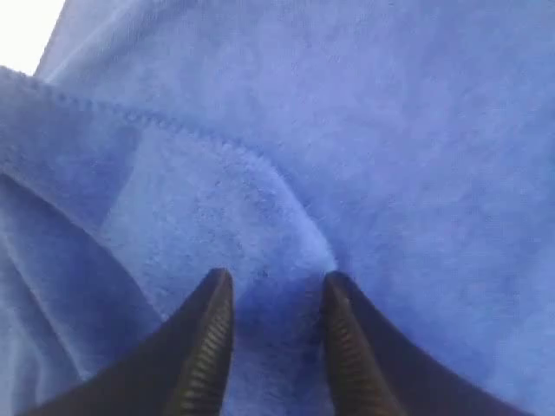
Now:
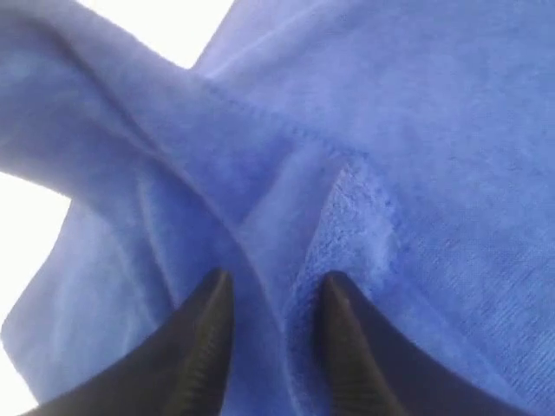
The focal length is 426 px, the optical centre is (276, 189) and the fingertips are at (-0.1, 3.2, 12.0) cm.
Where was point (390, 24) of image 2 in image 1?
[223, 11]
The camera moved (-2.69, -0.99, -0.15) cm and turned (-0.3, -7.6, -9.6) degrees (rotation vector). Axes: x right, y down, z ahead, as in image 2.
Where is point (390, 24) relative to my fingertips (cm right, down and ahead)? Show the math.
Match in image 1: (223, 11)
Lens distortion: small
Without the rotation = (223, 11) rotated by (0.3, 7.6, 9.6) degrees = (310, 7)
Disparity in x = 310 - 390 = -80 px
Pixels from centre = 310 - 276 = 34 px
Depth = (focal length * move right - pixels from centre * move ahead) / disparity = (426 * (-2.69) - 34 * (-0.15)) / (-80) = (-1145.94 - (-5.1)) / (-80) = -1140.84 / (-80) = 14.3 cm
Right of the camera = (x - centre x) * depth / focal length = (390 - 276) * 14.3 / 426 = 3.8 cm
Down from the camera = (y - centre y) * depth / focal length = (24 - 189) * 14.3 / 426 = -5.5 cm
From the fingertips = (right, down, depth) - fingertips = (3.8, -5.5, 14.3) - (-0.1, 3.2, 12.0) = (3.9, -8.7, 2.3) cm
Would closing now pinch that exact spot? no
